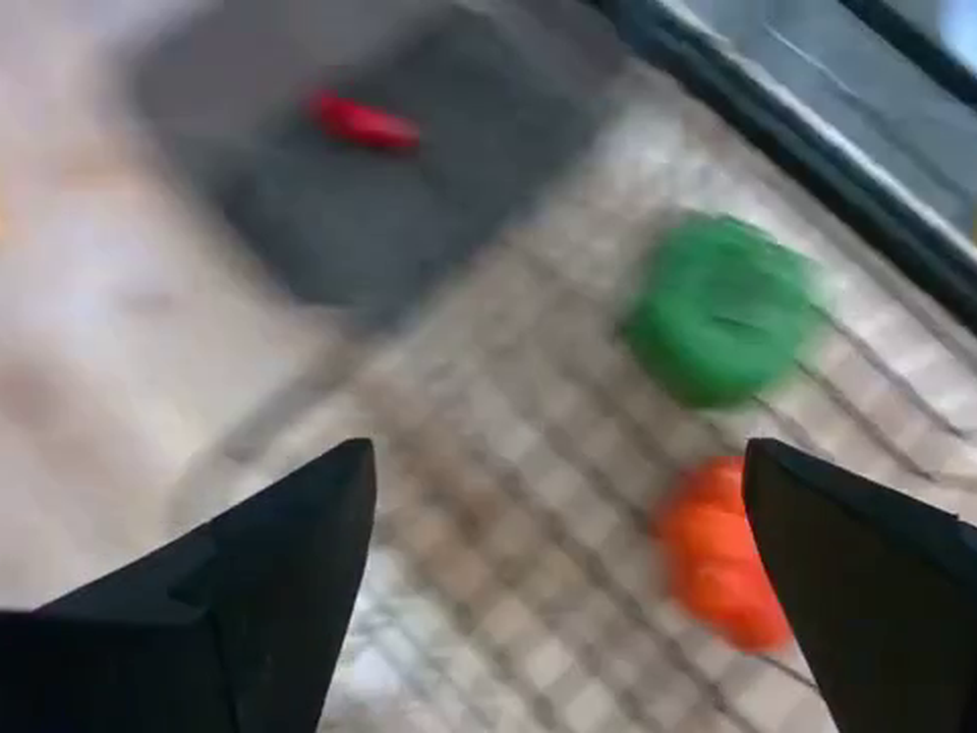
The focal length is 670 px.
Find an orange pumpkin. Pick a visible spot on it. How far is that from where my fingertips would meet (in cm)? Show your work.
Where the fingertips would meet: pixel (577, 475), depth ≈ 10.9 cm
Orange pumpkin: pixel (723, 589), depth ≈ 24.0 cm
Ahead = object depth - fingertip depth = 24.0 - 10.9 = 13.1 cm
Right of the fingertips ≈ 6.6 cm
Down from the fingertips ≈ 6.4 cm
Distance = sqrt(ahead^2 + right^2 + down^2) = sqrt(13.1^2 + 6.6^2 + 6.4^2) = 16.0 cm
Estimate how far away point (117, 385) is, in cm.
30.0
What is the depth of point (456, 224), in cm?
32.8
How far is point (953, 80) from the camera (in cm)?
36.7
